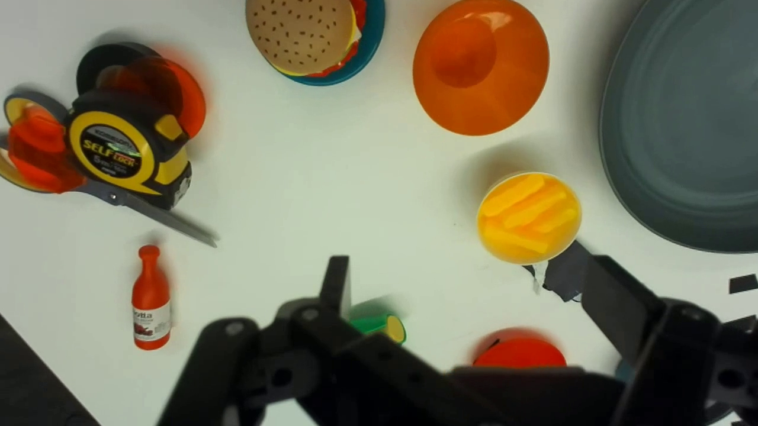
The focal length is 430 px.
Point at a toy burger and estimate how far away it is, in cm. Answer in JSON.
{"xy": [317, 36], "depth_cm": 26.7}
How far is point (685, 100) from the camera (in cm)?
32.8
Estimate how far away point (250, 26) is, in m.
0.270
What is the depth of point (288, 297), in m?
0.434
